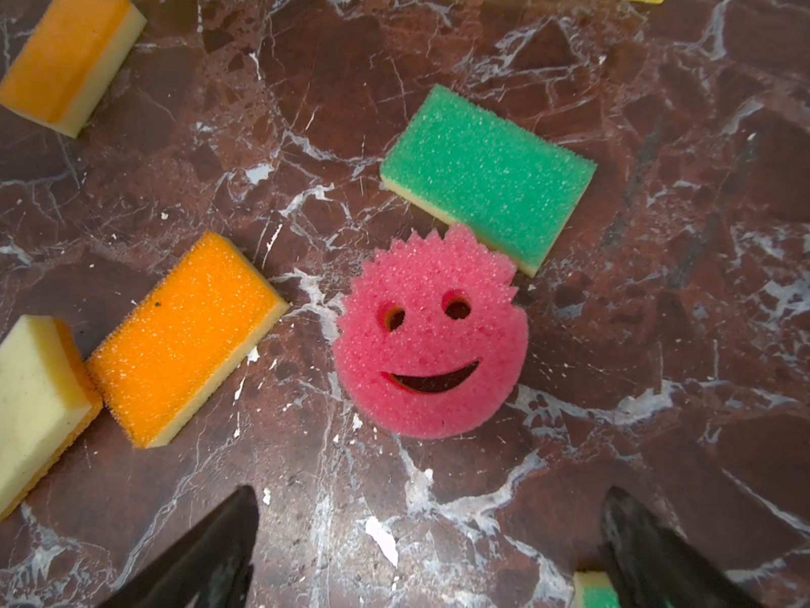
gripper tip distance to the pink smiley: 9.0 cm
